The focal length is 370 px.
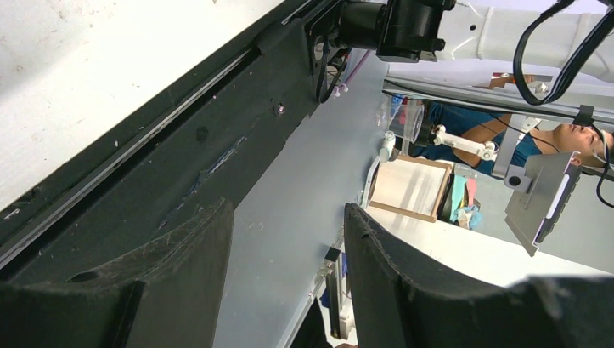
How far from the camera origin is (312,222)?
65.7 cm

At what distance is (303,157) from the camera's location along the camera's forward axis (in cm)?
54.2

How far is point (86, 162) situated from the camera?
232 millimetres

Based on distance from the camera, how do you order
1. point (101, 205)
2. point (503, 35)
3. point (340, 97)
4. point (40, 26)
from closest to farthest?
point (40, 26)
point (101, 205)
point (503, 35)
point (340, 97)

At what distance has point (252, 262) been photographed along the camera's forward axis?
481 millimetres

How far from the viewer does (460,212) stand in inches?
112.19

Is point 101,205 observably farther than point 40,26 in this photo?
Yes

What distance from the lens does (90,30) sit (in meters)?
0.209

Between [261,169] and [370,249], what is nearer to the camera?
[370,249]

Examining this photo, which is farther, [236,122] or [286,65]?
[286,65]

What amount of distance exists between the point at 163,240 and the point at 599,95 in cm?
85.5

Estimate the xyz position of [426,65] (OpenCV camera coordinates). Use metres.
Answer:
(0.273, -0.246, 0.835)

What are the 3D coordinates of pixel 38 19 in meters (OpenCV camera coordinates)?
(-0.139, -0.080, 0.184)

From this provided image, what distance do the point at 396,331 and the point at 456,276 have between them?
1.8 cm

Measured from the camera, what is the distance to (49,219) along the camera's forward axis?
22.3cm

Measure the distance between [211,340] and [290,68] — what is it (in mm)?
365

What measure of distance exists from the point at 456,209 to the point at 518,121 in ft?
7.205

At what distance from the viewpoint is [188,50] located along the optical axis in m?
0.282

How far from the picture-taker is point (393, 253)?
90 millimetres

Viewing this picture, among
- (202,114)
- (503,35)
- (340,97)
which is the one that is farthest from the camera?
(340,97)

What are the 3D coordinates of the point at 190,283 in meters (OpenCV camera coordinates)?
(-0.030, 0.028, 0.093)

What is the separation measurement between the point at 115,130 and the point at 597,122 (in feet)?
2.726

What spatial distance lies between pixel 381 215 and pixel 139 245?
2.665 meters
